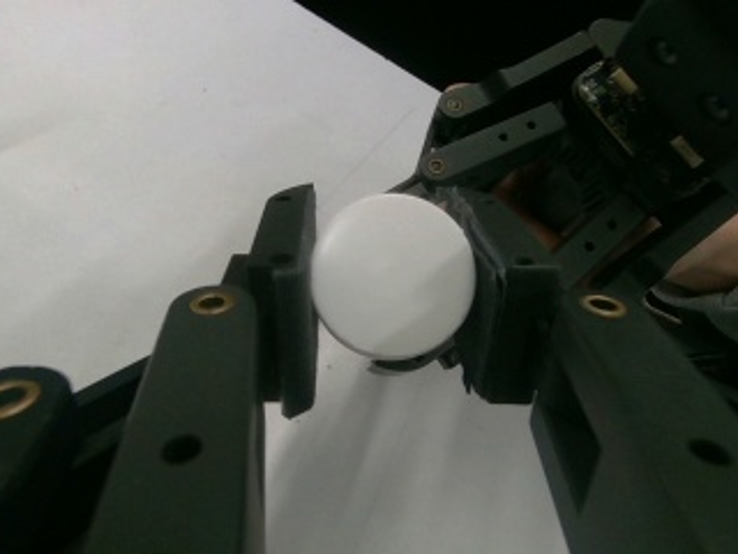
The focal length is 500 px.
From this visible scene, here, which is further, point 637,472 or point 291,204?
point 291,204

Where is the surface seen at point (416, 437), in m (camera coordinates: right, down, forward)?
(0.019, 0.067, 0.210)

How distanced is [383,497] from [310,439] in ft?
0.114

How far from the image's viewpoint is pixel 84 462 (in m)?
0.063

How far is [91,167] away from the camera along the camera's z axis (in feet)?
0.757

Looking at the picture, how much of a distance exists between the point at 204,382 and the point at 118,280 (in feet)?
0.522

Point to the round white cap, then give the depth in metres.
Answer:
[393,287], 0.094 metres

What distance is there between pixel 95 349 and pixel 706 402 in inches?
7.11

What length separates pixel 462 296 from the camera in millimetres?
95

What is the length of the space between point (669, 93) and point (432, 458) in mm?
153

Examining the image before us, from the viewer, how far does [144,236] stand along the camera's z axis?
0.218 meters

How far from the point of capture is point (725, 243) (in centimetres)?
23.2

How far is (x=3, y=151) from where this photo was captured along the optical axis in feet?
0.705

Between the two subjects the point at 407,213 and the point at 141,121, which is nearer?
the point at 407,213

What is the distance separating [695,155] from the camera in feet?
0.502

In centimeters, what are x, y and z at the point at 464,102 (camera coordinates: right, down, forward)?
(3.1, -5.6, 16.3)

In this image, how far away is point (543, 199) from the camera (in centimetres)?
19.1

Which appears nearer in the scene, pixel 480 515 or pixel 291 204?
pixel 291 204
